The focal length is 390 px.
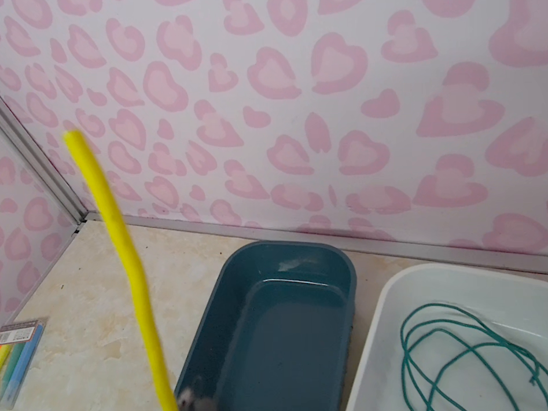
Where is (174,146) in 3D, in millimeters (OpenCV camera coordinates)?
(-159, -87, 587)

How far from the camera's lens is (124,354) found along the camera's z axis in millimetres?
534

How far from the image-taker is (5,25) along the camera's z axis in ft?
1.700

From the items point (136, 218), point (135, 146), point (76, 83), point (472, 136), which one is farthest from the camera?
point (136, 218)

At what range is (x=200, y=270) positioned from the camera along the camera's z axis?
23.70 inches

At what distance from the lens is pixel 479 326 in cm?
42.6

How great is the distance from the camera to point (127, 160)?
65.2cm

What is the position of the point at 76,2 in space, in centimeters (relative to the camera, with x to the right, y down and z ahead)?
(-25.7, -24.9, 45.8)

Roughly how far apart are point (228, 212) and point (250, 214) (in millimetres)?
41

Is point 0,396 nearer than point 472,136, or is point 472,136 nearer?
point 472,136

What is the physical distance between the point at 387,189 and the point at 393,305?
140 millimetres

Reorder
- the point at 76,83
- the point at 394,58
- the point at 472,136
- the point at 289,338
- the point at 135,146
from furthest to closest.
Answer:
1. the point at 135,146
2. the point at 76,83
3. the point at 289,338
4. the point at 472,136
5. the point at 394,58

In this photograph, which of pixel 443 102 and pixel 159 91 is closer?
pixel 443 102

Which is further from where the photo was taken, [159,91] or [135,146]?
[135,146]

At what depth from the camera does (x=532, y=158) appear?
43.4cm

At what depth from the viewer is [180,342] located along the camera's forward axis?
20.60 inches

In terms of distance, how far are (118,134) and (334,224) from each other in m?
0.366

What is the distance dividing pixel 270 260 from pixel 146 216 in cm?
34.8

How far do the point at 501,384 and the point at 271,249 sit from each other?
0.250 meters

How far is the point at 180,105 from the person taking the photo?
0.524 metres

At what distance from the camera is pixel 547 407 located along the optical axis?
15.37 inches

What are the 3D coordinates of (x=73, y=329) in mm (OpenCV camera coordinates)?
(-333, 193, 590)

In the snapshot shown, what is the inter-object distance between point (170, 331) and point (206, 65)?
1.129 feet
